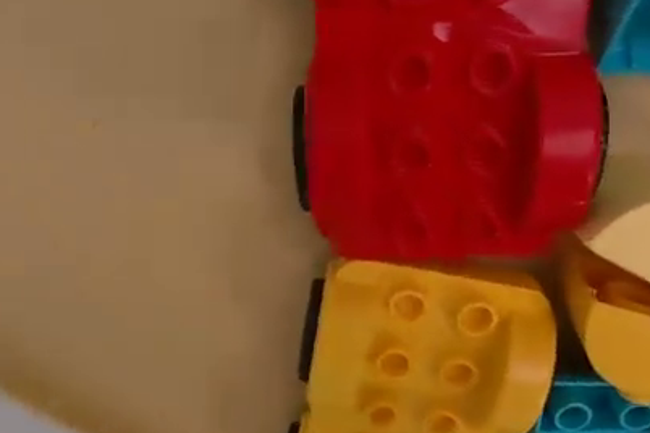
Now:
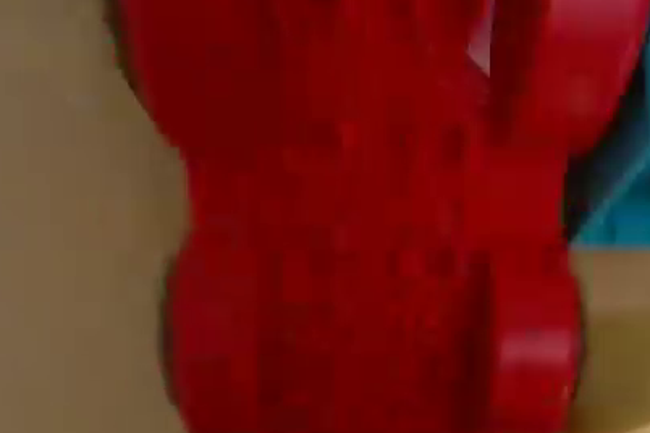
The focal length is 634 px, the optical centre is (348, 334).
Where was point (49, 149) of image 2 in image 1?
[236, 40]
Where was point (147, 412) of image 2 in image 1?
[286, 245]
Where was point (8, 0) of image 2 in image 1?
out of view
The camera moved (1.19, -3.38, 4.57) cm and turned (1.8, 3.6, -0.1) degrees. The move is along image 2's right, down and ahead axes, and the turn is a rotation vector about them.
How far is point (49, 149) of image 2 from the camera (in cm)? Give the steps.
In image 1: (236, 40)
Lens distortion: small
With the camera's turn undone = (236, 40) rotated by (-1.8, -3.6, 0.1) degrees = (197, 60)
Disparity in x = 197 - 49 = 148 px
Pixels from centre = 197 - 348 = -151 px
Depth = (focal length · move right - pixels from centre · move ahead) / disparity = (634 · 1.19 - (-151) · 4.57) / 148 = (754.46 - (-690.07)) / 148 = 1444.53 / 148 = 9.8 cm
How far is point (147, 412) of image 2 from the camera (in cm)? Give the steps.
In image 1: (286, 245)
Lens distortion: small
With the camera's turn undone = (286, 245) rotated by (-1.8, -3.6, 0.1) degrees = (246, 264)
Disparity in y = 264 - 412 = -148 px
Pixels from centre = 264 - 334 = -70 px
Depth = (focal length · move down - pixels from centre · move ahead) / disparity = (634 · (-3.38) - (-70) · 4.57) / (-148) = (-2142.92 - (-319.9)) / (-148) = -1823.02 / (-148) = 12.3 cm
